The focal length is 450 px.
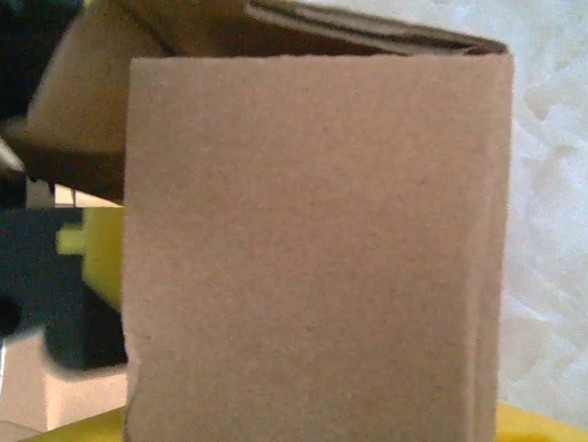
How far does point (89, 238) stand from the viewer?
0.220 ft

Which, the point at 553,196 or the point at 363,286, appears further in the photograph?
the point at 553,196

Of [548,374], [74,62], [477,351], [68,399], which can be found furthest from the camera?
[68,399]

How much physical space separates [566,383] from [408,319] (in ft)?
0.522

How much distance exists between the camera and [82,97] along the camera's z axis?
3.16 inches

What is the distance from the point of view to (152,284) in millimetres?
50

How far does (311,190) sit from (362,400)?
0.076 ft

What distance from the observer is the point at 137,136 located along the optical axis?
0.052m

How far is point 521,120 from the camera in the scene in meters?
0.184

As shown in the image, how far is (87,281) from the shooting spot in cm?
6.6

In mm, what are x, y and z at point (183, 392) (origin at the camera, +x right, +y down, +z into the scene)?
(-12, 18, 48)

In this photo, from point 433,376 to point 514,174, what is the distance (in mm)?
161

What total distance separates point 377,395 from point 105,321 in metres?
0.043

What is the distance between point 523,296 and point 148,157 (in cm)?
16.9

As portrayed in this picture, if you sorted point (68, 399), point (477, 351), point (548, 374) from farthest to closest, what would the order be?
1. point (68, 399)
2. point (548, 374)
3. point (477, 351)

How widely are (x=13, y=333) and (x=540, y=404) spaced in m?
0.180

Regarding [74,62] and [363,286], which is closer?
[363,286]

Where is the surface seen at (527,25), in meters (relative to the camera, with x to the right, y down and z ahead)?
(0.098, -0.082, 0.187)

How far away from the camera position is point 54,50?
86 mm

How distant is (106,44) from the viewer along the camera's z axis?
71 millimetres

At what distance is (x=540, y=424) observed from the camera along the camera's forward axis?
0.231ft

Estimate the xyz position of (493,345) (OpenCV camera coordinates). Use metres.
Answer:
(0.022, 0.014, 0.048)

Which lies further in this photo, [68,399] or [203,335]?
[68,399]
